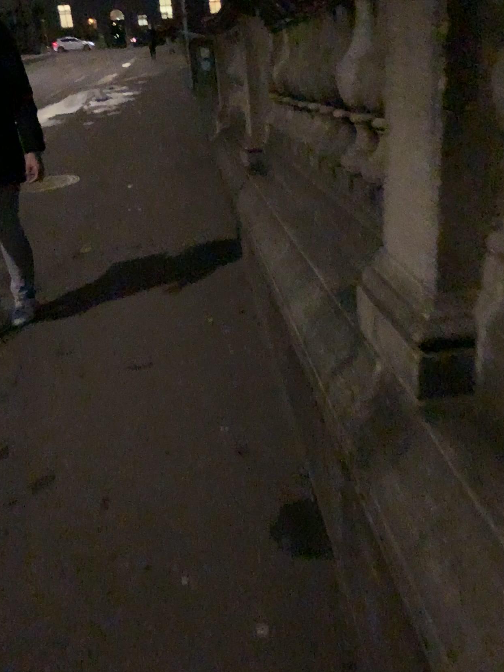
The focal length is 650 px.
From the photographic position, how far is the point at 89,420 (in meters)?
2.52

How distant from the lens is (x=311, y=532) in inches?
72.7

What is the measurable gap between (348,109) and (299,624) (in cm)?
166

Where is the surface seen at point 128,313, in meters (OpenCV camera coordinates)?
(-0.65, -0.12, 3.45)

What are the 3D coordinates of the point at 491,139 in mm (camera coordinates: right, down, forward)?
(377, -309, 1009)

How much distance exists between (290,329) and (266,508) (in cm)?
55

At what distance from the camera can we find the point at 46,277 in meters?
4.09

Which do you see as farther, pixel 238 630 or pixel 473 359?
pixel 238 630

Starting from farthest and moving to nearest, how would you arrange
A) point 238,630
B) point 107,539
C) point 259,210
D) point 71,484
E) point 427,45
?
point 259,210, point 71,484, point 107,539, point 238,630, point 427,45

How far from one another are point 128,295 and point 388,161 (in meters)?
2.40

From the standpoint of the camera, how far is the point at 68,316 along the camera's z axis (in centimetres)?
350

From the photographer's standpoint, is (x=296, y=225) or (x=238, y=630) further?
(x=296, y=225)

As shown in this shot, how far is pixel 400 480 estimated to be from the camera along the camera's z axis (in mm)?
1128

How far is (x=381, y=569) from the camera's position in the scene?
3.82 ft

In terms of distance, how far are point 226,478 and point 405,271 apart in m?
1.08

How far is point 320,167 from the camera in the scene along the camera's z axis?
2549mm

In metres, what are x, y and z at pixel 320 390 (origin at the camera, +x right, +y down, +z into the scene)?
(0.18, 0.14, 1.65)

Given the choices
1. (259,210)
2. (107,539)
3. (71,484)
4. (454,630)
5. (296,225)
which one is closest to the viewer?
(454,630)

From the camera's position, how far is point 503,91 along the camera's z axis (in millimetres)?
995

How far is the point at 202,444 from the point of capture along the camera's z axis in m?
2.28

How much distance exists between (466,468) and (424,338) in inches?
11.0

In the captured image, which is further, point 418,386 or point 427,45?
point 418,386

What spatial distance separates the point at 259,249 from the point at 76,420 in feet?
3.39
